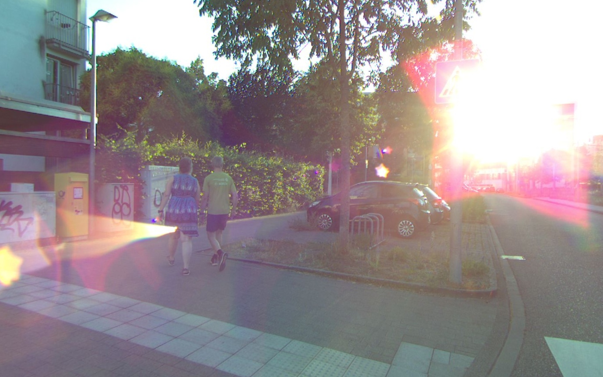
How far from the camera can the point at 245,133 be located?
2026cm

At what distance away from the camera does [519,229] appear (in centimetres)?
1519

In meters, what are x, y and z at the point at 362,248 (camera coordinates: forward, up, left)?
(8.82, -1.14, -1.21)

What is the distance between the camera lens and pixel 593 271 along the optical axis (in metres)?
8.03

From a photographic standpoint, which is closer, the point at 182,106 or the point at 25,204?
the point at 25,204

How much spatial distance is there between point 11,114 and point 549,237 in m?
13.8

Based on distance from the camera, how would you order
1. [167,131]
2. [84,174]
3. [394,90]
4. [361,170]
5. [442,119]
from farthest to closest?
[361,170]
[394,90]
[442,119]
[167,131]
[84,174]

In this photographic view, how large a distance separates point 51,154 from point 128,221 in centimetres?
211

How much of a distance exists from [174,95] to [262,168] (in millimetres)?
4270

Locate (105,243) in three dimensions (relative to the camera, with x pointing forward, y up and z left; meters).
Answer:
(8.05, -1.01, 3.75)

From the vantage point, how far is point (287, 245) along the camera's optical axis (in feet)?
29.5

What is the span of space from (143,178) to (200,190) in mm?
4322

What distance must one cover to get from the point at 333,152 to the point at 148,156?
954 inches

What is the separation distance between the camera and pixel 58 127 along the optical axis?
9314 millimetres

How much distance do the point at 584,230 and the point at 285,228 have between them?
9.81 meters

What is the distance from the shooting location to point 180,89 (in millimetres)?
17582

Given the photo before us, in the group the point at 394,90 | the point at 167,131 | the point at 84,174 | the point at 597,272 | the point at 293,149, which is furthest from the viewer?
the point at 293,149

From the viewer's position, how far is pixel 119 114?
1783 cm

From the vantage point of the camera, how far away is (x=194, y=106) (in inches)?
689

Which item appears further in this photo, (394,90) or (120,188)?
(394,90)

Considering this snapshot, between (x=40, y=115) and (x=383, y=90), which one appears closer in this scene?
(x=40, y=115)

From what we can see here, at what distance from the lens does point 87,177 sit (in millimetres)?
8433

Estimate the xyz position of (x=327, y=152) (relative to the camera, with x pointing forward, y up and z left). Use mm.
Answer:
(34338, 2741, -2003)
